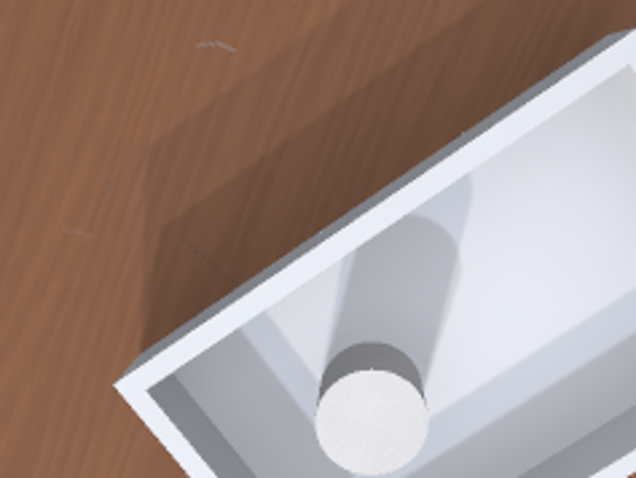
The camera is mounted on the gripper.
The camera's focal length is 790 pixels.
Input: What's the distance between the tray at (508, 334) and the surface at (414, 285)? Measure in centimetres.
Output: About 2.4 cm
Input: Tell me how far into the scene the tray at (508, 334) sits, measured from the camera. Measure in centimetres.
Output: About 17.4 cm
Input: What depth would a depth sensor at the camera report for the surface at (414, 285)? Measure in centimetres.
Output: About 17.4 cm
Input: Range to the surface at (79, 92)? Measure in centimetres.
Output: About 17.4 cm
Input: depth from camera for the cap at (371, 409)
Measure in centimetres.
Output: About 15.9 cm
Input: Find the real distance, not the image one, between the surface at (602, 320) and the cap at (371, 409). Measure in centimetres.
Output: About 5.8 cm
